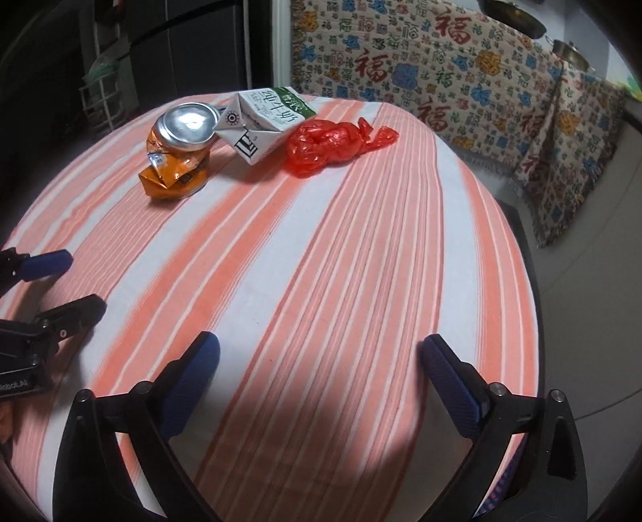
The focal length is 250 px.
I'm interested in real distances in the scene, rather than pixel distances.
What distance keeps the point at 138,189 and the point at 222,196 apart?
0.100 metres

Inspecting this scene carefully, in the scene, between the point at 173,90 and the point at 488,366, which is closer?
the point at 488,366

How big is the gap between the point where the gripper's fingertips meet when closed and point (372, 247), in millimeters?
60

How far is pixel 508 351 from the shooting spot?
0.102m

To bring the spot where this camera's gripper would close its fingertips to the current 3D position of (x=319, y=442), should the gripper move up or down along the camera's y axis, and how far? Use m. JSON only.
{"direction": "down", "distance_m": 0.035}

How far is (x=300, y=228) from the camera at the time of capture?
0.503 feet

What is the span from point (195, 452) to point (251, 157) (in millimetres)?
181

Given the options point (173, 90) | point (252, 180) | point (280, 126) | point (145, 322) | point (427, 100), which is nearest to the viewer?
point (145, 322)

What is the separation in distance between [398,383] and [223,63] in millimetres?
1128

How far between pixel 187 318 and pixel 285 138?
14.7 cm

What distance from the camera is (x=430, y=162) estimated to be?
0.211 meters

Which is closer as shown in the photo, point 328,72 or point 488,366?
point 488,366

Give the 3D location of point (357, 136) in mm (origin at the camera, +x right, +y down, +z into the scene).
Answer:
(36, -118, 200)

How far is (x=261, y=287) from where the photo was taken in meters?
0.127

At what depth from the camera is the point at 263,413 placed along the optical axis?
0.090 metres

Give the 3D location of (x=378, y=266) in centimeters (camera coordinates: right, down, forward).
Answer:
(3.4, -0.1, 13.6)

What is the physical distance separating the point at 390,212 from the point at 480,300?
84mm

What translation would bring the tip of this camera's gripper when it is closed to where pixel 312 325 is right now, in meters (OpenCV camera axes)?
(-0.004, -0.009, -0.014)

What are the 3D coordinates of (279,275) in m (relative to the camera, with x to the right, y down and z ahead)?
(-0.020, 0.004, 0.132)

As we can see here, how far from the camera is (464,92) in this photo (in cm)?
54.7

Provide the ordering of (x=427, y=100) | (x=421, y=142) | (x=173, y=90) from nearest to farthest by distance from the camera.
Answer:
1. (x=421, y=142)
2. (x=427, y=100)
3. (x=173, y=90)

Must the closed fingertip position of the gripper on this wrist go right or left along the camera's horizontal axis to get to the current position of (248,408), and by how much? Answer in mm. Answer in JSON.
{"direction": "left", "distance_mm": 31}

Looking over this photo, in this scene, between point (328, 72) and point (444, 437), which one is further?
point (328, 72)

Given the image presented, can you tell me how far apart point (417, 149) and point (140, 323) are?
28.0 cm

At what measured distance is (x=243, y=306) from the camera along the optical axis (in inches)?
4.74

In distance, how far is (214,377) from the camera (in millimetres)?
98

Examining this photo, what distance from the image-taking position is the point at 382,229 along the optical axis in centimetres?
15.4
